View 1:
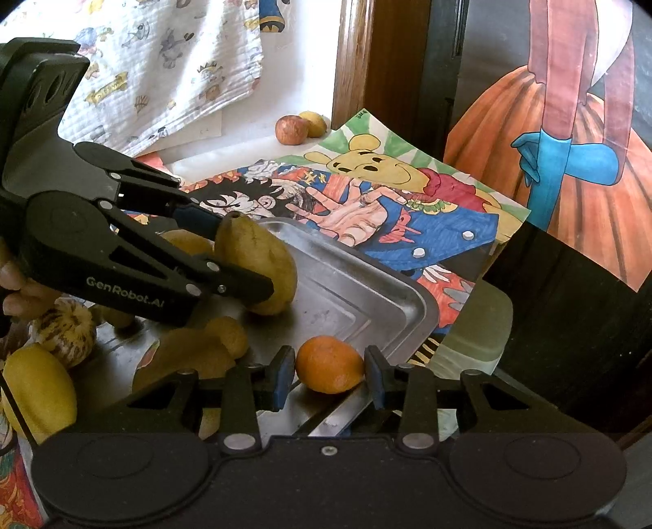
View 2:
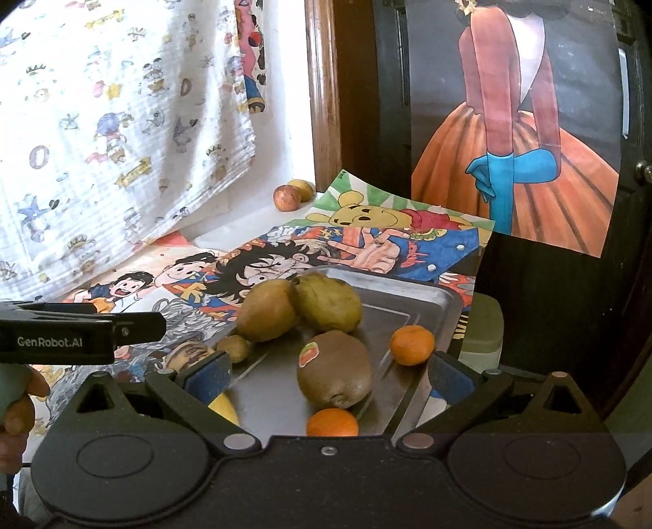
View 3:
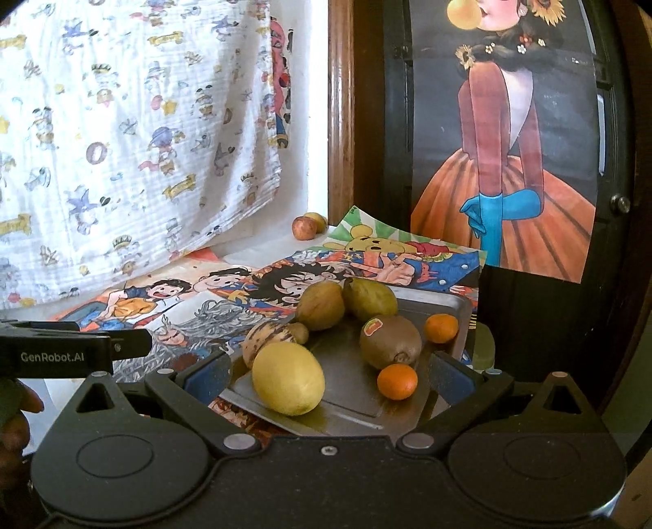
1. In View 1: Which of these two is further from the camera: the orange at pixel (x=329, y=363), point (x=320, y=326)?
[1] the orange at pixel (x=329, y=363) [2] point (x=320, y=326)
2
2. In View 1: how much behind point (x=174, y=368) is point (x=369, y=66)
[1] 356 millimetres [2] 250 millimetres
1
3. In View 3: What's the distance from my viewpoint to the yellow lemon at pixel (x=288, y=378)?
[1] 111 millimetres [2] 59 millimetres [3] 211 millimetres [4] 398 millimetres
3
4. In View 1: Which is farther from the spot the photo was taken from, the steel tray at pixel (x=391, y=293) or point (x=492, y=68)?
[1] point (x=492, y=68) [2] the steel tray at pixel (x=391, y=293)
1
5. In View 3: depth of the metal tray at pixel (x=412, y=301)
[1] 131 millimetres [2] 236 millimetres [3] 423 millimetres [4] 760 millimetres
3
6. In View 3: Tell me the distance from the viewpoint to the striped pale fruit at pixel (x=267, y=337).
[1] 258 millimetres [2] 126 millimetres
1
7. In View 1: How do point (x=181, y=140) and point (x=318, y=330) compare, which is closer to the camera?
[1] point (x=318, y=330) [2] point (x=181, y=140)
1
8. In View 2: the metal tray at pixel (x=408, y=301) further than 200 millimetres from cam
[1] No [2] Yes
2
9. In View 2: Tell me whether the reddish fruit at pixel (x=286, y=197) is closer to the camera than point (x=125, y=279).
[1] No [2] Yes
1
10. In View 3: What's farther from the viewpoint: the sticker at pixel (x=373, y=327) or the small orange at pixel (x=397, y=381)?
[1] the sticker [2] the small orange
1
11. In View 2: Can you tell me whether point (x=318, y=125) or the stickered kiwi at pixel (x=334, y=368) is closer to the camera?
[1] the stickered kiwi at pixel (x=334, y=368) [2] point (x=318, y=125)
1
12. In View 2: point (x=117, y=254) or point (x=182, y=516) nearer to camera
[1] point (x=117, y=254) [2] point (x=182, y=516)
2
